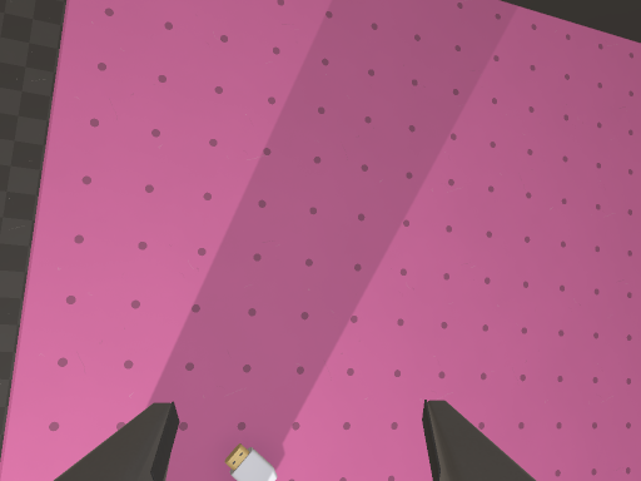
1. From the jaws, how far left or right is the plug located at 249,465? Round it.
4 cm left
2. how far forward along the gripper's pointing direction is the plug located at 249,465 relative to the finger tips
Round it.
About 11 cm
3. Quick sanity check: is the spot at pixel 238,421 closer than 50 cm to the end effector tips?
Yes
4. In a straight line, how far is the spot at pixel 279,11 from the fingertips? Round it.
About 34 cm
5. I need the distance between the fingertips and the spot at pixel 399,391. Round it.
About 28 cm
